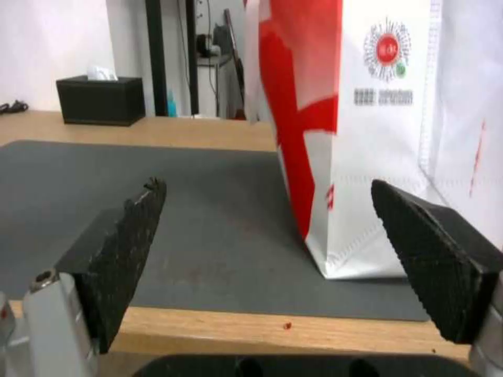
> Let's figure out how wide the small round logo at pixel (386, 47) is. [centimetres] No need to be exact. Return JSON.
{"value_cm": 4}
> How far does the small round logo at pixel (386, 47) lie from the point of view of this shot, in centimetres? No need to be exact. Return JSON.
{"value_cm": 25}
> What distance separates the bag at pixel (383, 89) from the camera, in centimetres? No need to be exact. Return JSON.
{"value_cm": 26}
